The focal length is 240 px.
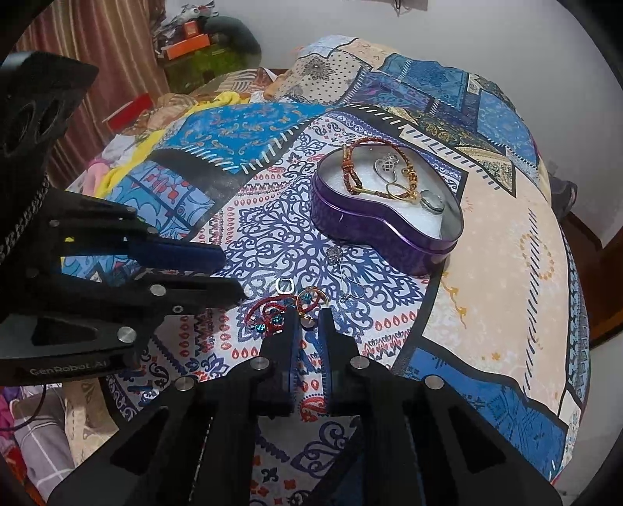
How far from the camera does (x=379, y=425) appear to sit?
51 mm

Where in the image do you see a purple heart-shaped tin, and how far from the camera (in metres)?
(373,230), 0.138 metres

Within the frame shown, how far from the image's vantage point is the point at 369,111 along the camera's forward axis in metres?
0.233

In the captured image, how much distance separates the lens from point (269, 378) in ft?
0.241

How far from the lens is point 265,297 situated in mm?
133

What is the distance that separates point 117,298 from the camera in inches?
2.85

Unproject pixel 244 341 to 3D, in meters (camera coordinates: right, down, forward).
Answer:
(-0.031, 0.044, 0.119)

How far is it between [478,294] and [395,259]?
6.9cm

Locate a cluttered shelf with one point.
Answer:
(194, 39)

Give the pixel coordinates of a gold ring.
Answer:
(325, 297)

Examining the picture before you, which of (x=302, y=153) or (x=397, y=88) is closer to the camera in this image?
(x=302, y=153)

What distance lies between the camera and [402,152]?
167mm

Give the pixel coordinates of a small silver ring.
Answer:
[285,286]

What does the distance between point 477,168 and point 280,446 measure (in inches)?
11.98

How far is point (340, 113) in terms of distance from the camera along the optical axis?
0.232m

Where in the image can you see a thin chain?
(334, 255)

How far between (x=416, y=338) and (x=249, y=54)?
1960 mm

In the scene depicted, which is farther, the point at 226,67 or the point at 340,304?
the point at 226,67

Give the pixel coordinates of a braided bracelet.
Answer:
(350, 164)

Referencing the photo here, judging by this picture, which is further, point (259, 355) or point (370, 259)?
point (370, 259)

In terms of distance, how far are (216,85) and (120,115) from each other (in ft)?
1.685

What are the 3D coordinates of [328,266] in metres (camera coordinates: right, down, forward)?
(0.015, 0.005, 0.145)

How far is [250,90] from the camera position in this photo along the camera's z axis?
31.83 inches
